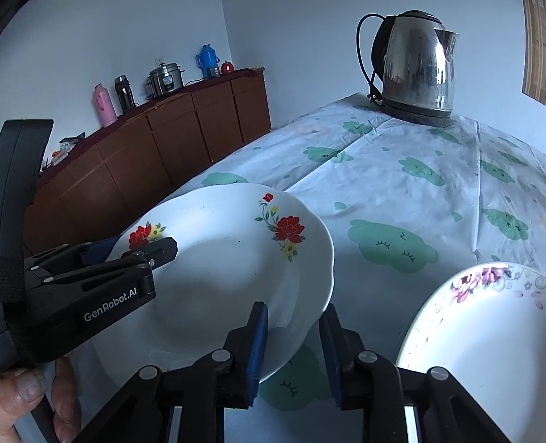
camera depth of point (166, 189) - 174.6 centimetres
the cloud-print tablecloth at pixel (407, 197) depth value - 21.1 centimetres
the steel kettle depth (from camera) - 33.5 centimetres
